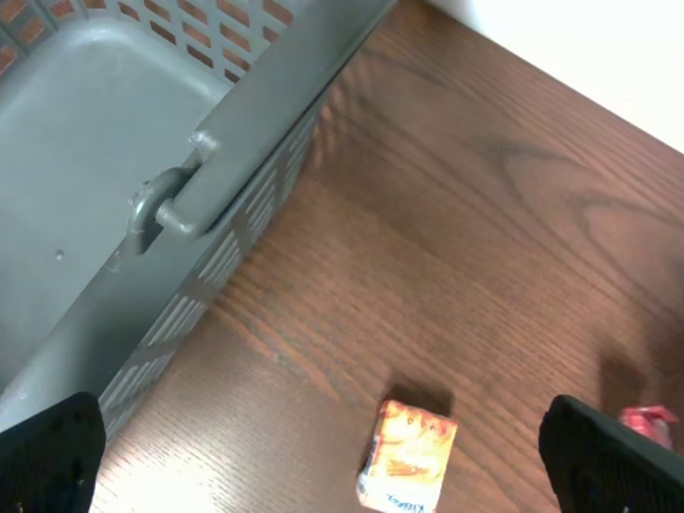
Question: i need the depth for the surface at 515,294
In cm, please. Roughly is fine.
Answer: The depth is 39 centimetres.

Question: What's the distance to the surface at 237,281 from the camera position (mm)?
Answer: About 369 millimetres from the camera.

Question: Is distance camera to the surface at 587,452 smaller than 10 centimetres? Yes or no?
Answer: Yes

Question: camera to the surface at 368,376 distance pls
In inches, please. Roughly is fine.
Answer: 14 inches from the camera.

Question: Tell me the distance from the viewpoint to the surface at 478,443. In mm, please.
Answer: Approximately 366 millimetres.

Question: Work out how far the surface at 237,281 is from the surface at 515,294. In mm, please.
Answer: It's about 230 millimetres.

